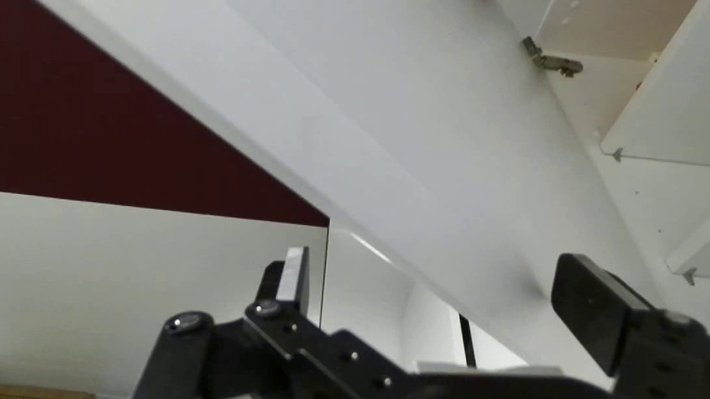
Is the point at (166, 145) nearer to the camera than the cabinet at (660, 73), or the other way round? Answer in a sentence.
Between the point at (166, 145) and the cabinet at (660, 73), the nearer to the camera turns out to be the cabinet at (660, 73).

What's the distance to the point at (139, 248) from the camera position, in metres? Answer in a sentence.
The camera's distance to the point at (139, 248) comes out to 2.14 m.

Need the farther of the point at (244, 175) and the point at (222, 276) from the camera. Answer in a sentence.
From the camera's viewpoint, the farther of the point at (244, 175) and the point at (222, 276) is the point at (222, 276).

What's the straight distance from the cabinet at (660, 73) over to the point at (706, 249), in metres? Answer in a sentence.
The distance separating the cabinet at (660, 73) and the point at (706, 249) is roughly 0.21 m.

